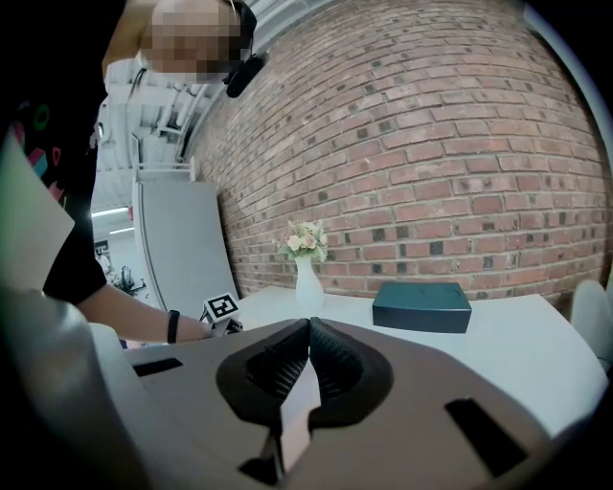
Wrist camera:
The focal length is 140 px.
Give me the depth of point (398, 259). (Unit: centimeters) 43.8 cm, roughly.
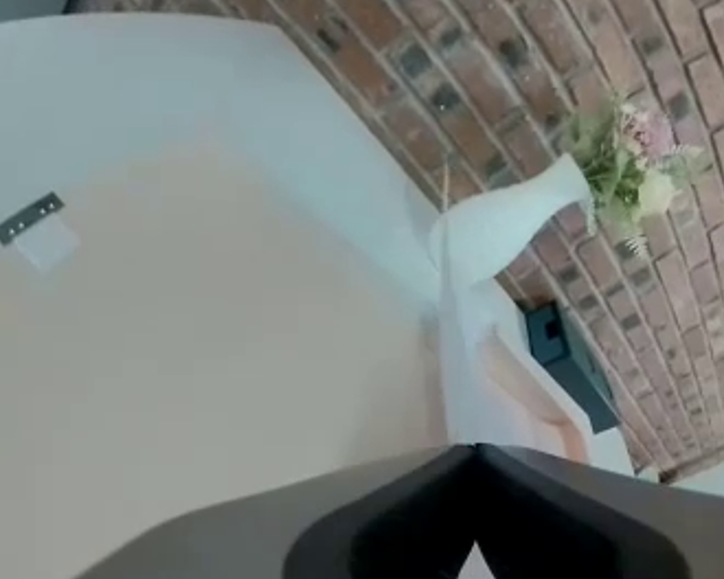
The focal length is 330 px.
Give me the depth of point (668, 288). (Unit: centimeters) 47.1 cm, roughly.
